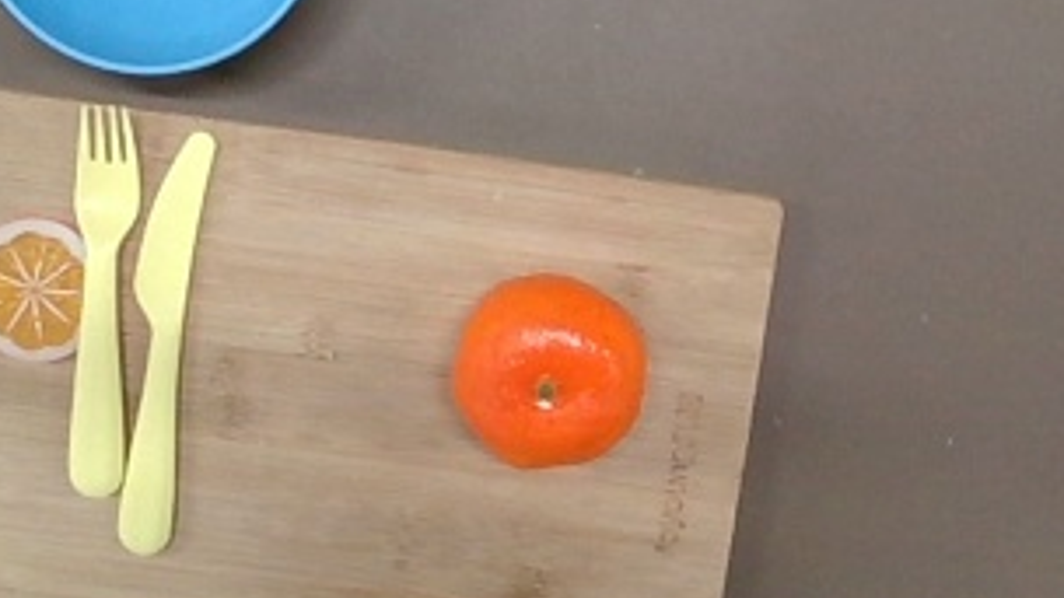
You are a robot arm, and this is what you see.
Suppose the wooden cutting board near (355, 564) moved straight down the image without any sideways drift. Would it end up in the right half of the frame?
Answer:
no
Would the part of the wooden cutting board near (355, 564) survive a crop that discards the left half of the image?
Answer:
no
